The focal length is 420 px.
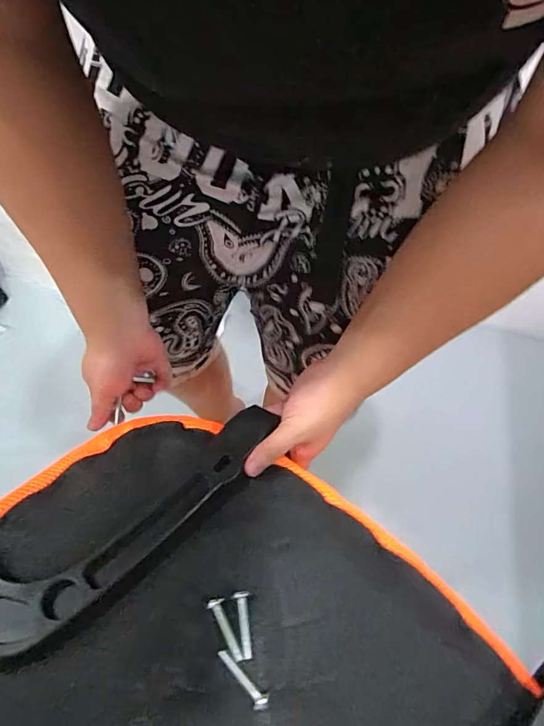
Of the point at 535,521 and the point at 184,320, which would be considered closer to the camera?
the point at 184,320

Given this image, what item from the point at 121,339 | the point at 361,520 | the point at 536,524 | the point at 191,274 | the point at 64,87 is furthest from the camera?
the point at 536,524

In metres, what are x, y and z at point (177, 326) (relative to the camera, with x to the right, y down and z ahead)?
(-0.106, -0.041, 0.471)

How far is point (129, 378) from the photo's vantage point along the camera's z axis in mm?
390

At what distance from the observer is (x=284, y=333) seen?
466mm

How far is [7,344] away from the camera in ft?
3.53

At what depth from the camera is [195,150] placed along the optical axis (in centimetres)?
35.7

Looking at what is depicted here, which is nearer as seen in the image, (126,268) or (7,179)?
(7,179)

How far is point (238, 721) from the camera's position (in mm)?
246

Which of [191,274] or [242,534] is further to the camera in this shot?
[191,274]

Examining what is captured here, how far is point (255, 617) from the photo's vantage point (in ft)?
0.92

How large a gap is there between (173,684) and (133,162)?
15.29 inches

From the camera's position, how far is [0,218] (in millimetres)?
1103

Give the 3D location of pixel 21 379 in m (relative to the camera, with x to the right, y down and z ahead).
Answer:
(-0.644, 0.044, 1.077)

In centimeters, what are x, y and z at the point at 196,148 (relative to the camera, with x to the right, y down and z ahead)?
(-6.4, -18.2, 35.6)

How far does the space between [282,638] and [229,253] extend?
31.6 centimetres

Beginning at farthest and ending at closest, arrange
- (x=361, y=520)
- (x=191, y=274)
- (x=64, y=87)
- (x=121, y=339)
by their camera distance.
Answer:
(x=191, y=274) > (x=121, y=339) > (x=361, y=520) > (x=64, y=87)

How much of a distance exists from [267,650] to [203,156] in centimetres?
37.6

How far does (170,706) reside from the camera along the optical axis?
0.819 feet

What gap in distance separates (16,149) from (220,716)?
372 millimetres

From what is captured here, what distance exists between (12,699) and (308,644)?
180 millimetres

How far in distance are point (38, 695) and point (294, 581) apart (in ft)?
0.55

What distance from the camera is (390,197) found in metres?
0.34
